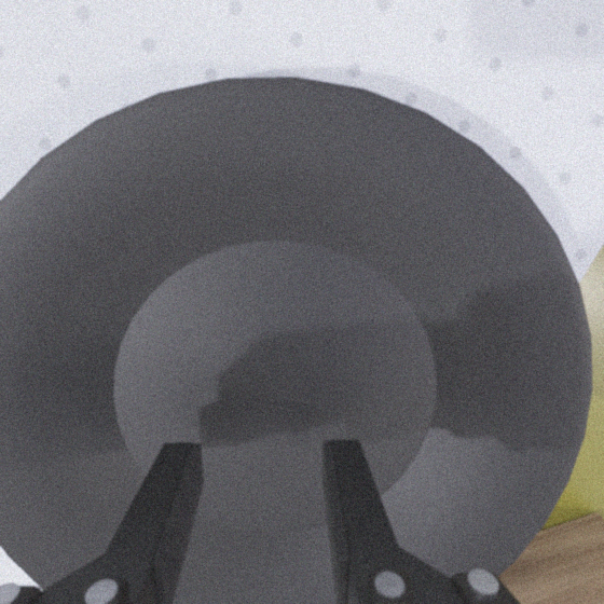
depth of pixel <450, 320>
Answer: Around 11.8 centimeters.
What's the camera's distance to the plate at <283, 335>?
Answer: Around 12.0 centimeters.
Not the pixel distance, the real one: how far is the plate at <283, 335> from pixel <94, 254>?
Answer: Around 5.1 centimeters.
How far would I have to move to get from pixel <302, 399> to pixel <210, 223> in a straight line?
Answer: Around 5.4 centimeters.
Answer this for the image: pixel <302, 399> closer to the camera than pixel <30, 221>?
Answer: No.
